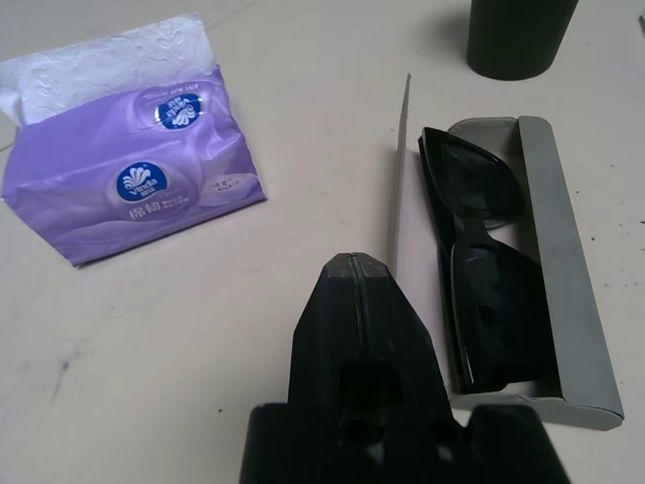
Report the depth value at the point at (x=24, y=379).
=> 7.5 inches
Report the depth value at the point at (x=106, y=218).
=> 8.0 inches
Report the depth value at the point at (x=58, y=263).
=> 9.1 inches
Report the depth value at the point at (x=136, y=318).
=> 7.9 inches
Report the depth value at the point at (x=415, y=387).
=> 2.9 inches
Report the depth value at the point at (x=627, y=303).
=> 6.6 inches
